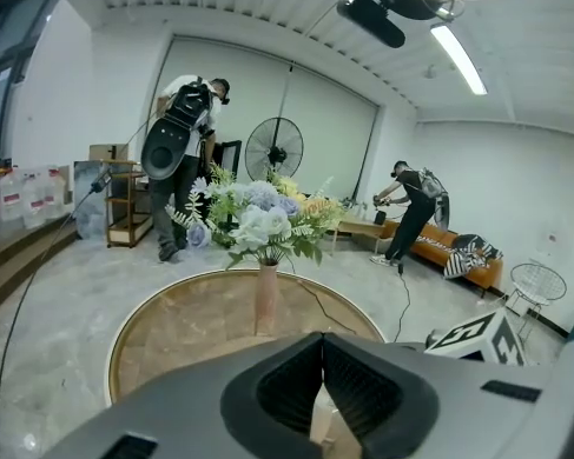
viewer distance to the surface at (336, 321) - 1.6 feet
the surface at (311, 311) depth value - 1.8 feet
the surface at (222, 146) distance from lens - 5.7 feet
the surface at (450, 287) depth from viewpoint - 5.1 feet
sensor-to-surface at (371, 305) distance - 3.9 feet
